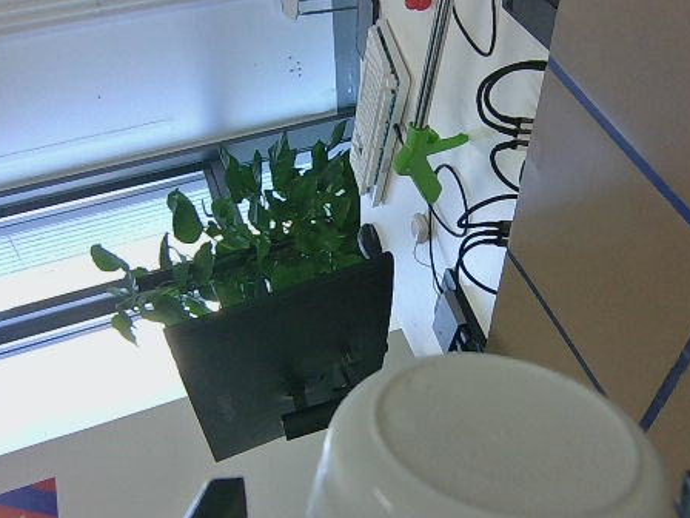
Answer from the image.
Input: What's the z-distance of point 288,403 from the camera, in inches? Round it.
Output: 47
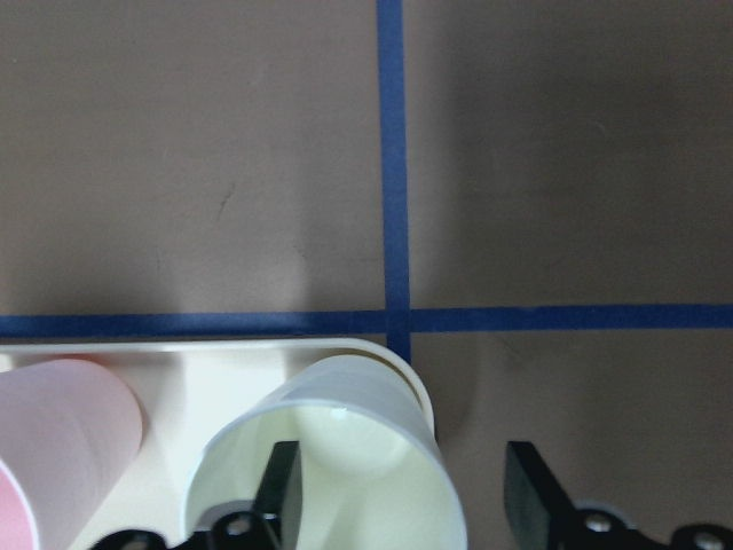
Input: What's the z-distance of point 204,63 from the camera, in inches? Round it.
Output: 8
